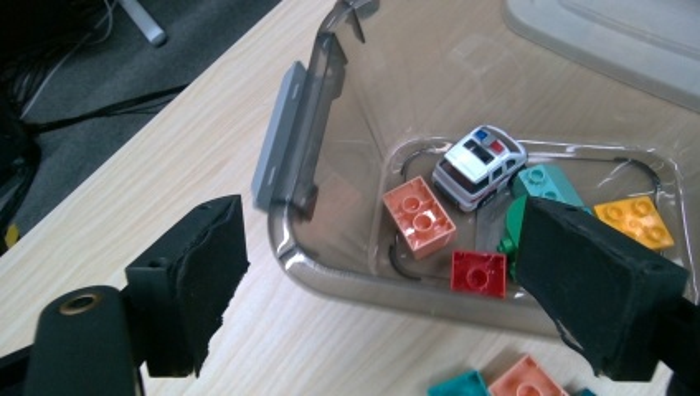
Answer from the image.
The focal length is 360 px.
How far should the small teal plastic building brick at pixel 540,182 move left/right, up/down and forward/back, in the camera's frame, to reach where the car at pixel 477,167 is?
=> left 38 mm, up 10 mm and forward 4 mm
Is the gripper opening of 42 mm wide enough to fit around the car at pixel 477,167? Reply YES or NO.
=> NO
